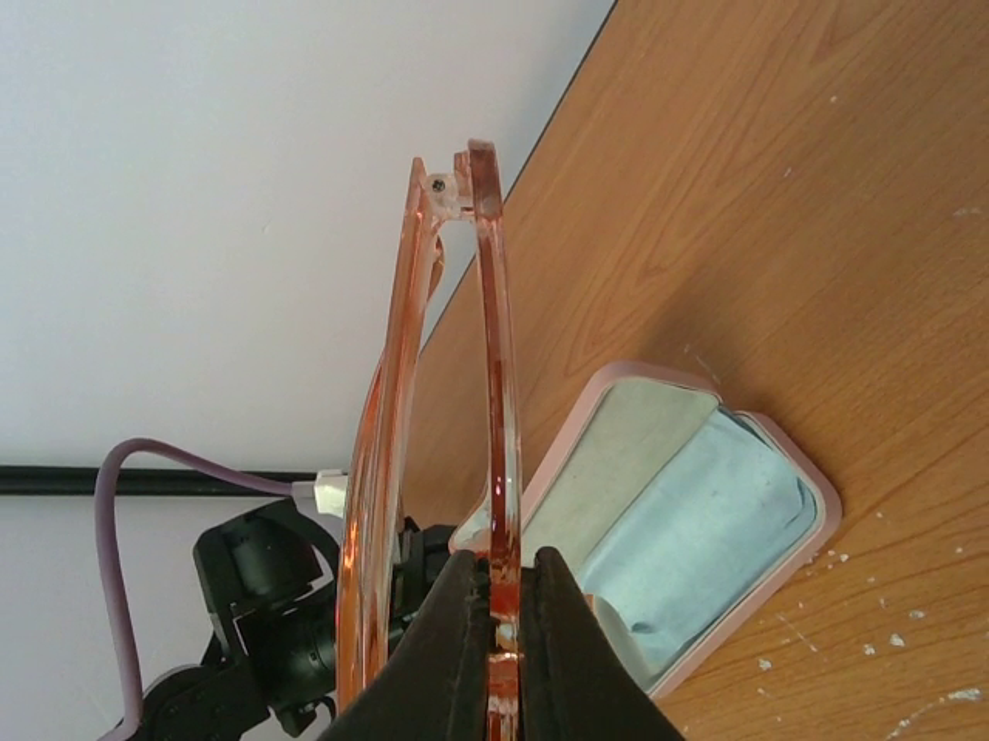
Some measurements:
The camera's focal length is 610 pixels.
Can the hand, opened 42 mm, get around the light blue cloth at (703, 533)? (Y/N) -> N.
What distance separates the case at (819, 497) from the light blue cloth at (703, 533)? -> 6.7 cm.
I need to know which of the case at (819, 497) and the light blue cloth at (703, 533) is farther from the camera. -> The light blue cloth.
